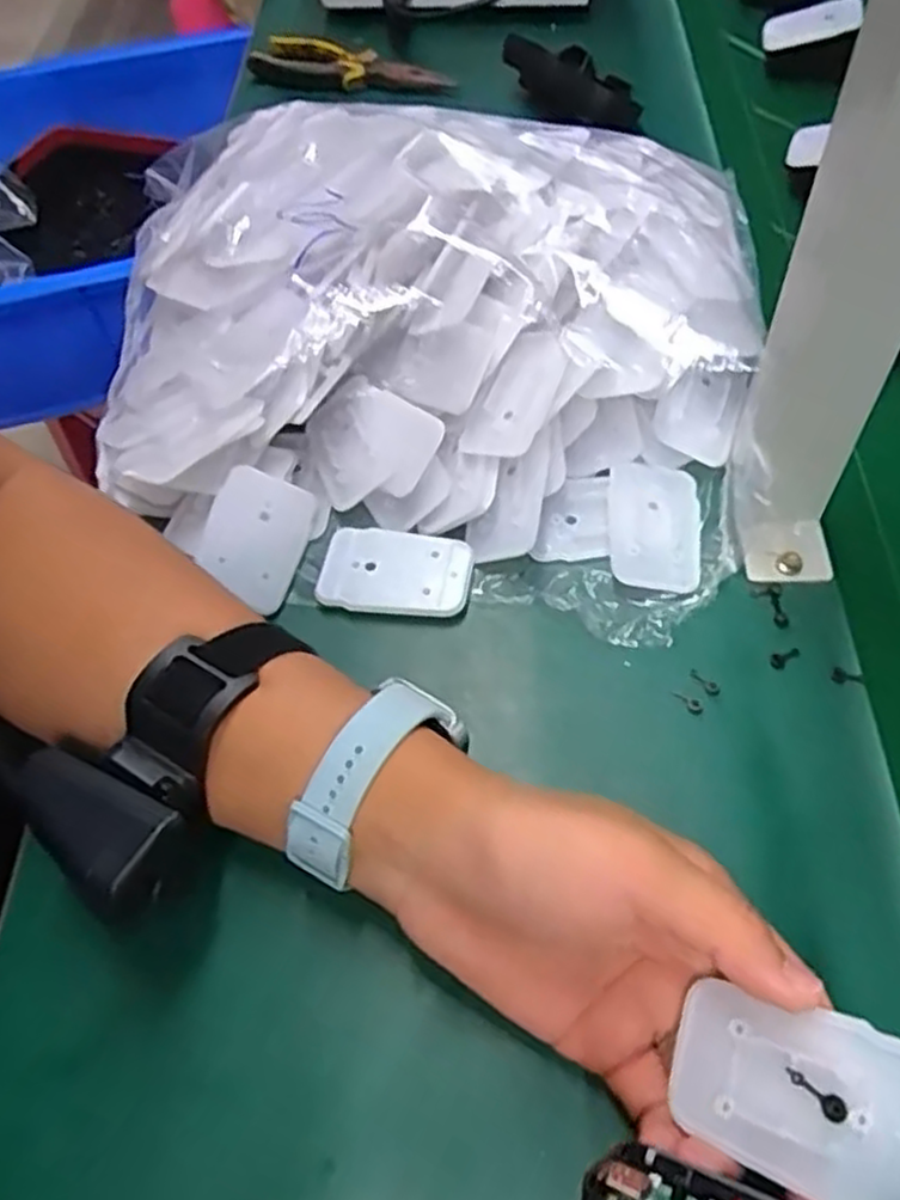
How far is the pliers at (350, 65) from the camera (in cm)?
64.3
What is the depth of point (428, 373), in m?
0.39
